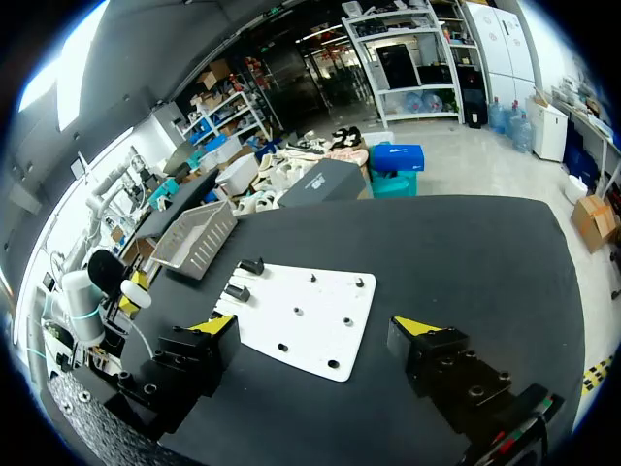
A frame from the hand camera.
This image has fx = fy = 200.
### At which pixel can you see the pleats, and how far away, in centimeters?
Not visible

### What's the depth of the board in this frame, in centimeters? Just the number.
30.5

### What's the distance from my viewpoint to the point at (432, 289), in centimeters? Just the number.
24.3

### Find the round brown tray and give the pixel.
Not in this picture

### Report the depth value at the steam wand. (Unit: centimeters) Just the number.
Not in this picture

